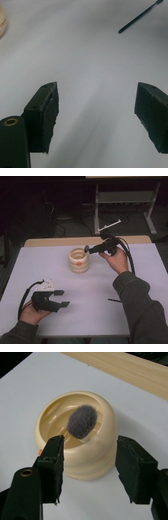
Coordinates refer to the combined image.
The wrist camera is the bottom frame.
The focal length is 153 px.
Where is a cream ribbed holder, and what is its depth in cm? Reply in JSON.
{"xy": [89, 458], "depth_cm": 16.3}
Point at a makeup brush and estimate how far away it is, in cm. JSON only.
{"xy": [81, 422], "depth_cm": 11.4}
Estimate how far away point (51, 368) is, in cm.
40.4
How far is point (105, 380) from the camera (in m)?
0.329
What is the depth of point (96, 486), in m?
0.229
